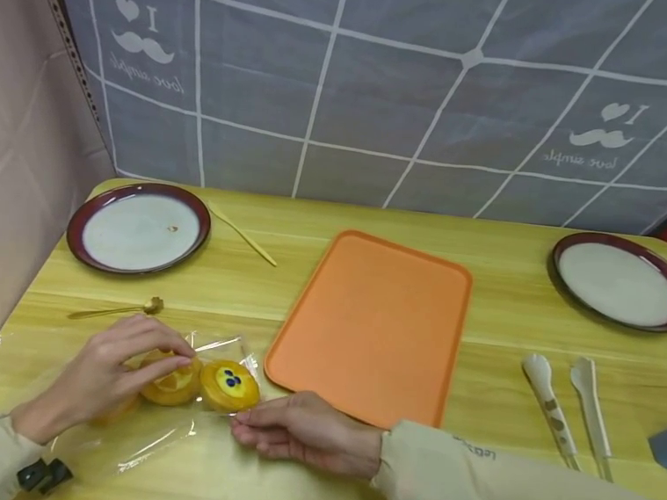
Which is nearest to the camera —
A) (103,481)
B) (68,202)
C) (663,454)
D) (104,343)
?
(104,343)

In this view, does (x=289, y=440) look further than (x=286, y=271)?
No

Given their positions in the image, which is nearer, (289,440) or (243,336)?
(289,440)

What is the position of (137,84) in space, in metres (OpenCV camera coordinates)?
(-0.272, -0.256, 0.555)

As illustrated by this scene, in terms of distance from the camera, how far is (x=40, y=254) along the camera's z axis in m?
0.55

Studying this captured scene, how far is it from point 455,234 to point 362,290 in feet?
0.73

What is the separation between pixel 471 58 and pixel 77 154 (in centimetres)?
67.1

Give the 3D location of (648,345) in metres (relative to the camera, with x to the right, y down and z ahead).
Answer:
(0.430, 0.147, 0.605)

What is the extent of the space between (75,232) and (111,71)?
0.26 meters

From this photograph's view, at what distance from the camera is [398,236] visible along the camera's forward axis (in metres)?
0.68

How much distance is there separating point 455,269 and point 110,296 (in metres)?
0.50

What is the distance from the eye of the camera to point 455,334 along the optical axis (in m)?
0.56

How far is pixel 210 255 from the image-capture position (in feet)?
1.95

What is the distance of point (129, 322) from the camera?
1.201 ft

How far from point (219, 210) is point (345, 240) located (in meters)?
0.21

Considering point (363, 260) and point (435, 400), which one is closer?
point (435, 400)

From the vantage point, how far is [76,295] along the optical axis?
0.52 metres

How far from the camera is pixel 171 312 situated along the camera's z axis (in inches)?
20.80

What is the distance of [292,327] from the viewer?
0.53 m

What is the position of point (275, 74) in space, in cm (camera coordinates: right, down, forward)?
(-7.1, -23.8, 50.5)

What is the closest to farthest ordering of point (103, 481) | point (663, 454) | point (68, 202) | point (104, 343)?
point (104, 343) < point (103, 481) < point (663, 454) < point (68, 202)

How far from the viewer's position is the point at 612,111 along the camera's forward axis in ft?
1.85

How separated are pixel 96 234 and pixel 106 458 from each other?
0.34 metres
